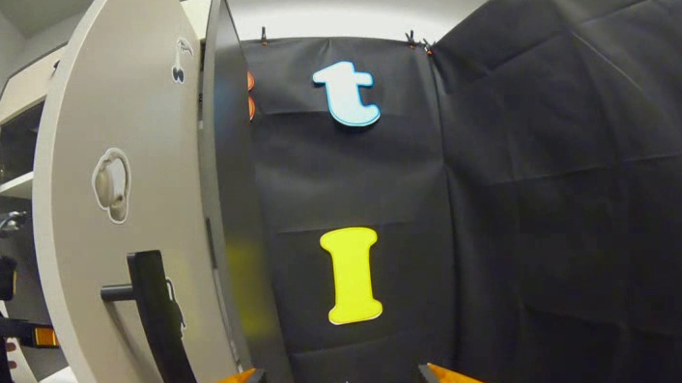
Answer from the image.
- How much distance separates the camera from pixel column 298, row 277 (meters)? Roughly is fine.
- I'd estimate 0.90 meters.
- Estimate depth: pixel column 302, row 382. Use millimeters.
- Depth: 826 millimeters.
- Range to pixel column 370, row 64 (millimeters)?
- It's 1136 millimeters away.
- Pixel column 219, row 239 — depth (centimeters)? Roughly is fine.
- Roughly 35 centimeters from the viewpoint.
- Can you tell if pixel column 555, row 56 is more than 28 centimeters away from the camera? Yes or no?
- Yes.
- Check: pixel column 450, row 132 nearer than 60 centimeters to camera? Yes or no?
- No.
